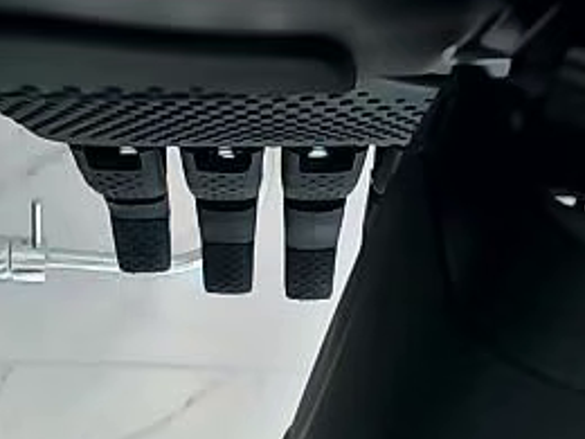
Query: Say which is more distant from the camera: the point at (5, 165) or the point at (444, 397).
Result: the point at (5, 165)
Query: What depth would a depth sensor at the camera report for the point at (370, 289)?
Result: 2.7 inches
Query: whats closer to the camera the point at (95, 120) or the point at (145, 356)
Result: the point at (95, 120)
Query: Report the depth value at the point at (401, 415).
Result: 2.6 inches
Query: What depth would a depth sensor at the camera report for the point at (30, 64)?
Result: 2.7 inches
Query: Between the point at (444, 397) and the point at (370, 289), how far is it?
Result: 0.5 inches
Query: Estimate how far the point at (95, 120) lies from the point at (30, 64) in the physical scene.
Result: 1.1 inches
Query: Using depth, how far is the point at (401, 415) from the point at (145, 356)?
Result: 31.7 inches
